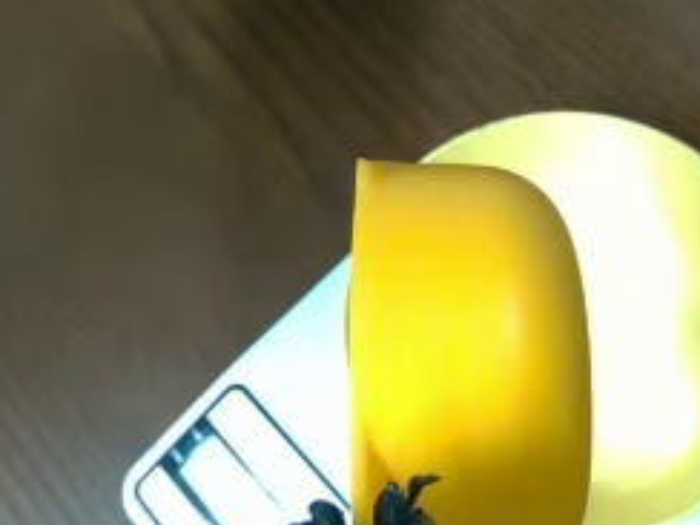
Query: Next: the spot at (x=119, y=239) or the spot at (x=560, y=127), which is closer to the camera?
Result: The spot at (x=560, y=127).
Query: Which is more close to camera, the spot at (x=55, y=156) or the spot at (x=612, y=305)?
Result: The spot at (x=612, y=305).
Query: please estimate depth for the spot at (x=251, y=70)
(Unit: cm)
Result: 39.0 cm.
